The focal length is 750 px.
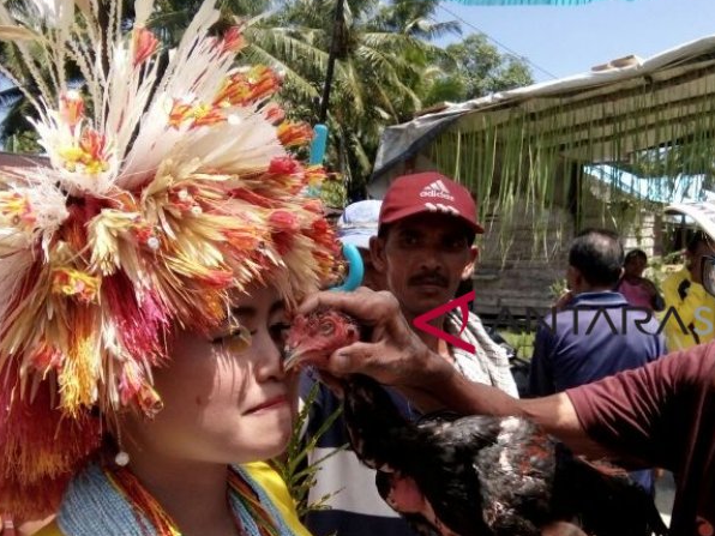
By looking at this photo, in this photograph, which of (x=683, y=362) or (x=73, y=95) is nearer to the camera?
(x=73, y=95)

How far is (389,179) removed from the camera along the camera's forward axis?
5995 millimetres

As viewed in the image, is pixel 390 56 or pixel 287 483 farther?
pixel 390 56

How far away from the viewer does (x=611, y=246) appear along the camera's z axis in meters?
4.78

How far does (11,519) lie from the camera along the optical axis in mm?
2275

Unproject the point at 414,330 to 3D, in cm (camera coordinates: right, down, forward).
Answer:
(21, 23, 275)

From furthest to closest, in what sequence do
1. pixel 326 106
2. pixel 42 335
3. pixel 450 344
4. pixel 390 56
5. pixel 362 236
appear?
pixel 390 56, pixel 326 106, pixel 362 236, pixel 450 344, pixel 42 335

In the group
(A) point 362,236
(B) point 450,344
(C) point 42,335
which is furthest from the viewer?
(A) point 362,236

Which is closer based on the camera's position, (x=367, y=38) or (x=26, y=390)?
(x=26, y=390)

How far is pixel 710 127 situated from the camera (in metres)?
4.24

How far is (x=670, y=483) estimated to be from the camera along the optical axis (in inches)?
282

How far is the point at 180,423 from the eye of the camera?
5.19 ft

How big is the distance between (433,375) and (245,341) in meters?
0.63

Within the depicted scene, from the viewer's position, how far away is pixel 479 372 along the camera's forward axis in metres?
2.71

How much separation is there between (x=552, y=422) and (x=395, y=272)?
89cm

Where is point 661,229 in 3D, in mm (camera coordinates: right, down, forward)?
(2283, -289, 5512)

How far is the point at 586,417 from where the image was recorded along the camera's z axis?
2.19 metres

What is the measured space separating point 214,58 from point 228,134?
0.61 feet

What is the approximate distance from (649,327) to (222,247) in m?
3.62

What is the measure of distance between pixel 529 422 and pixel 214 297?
1.02m

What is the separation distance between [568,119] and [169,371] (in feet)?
13.3

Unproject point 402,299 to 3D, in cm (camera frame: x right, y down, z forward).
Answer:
(17, 12, 285)

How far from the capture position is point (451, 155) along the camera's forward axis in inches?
217
